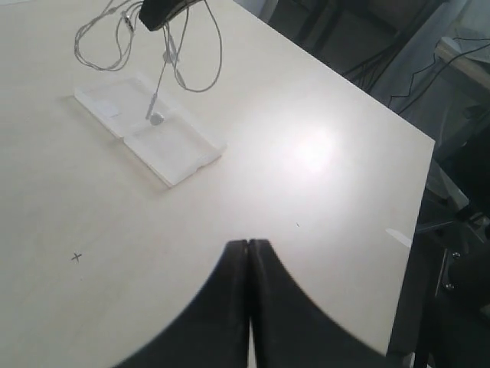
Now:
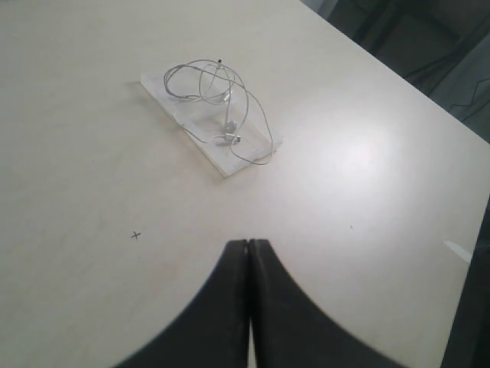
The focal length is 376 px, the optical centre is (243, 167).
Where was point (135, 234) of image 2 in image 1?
[75, 256]
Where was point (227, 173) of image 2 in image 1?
[172, 183]
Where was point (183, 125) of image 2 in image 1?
[123, 137]
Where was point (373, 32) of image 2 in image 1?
[316, 30]
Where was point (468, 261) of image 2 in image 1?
[408, 246]
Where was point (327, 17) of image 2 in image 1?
[268, 19]
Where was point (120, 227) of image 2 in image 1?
[59, 250]
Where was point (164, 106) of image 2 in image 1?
[102, 120]
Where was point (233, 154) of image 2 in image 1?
[178, 163]
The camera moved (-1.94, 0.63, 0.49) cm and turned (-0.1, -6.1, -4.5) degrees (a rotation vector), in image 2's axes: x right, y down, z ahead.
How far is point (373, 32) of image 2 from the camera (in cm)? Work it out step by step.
Same point in image 1: (316, 30)
Lens distortion: small
Corrected for the turn = (316, 30) rotated by (0.1, 6.1, 4.5) degrees = (370, 33)
Shift in x = 370 - 373 = -3 px, too small to triangulate
Estimated depth ≈ 253.9 cm
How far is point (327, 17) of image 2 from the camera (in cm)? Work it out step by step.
Same point in image 1: (268, 19)
Lens distortion: small
Corrected for the turn = (268, 19) rotated by (0.1, 6.1, 4.5) degrees = (320, 20)
Shift in x = 320 - 327 = -7 px, too small to triangulate
Estimated depth ≈ 148.2 cm
